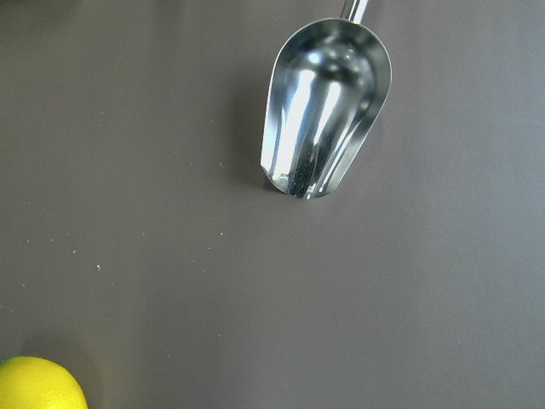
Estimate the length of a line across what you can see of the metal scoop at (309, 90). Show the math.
Physical size ≈ 9.3 cm
Opposite edges: (271, 78), (378, 114)
Size in the image = √((378 - 271)² + (114 - 78)²) = 113 px
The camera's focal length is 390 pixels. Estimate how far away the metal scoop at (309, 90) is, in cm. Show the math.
Distance = focal length × physical size / size in the image = 390 × 9.3 / 113 = 32.1 cm
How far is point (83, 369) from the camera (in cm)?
33.7
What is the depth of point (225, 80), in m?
0.373
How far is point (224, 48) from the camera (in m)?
0.378
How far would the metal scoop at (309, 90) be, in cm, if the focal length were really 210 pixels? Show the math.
Distance = focal length × physical size / size in the image = 210 × 9.3 / 113 = 17.3 cm
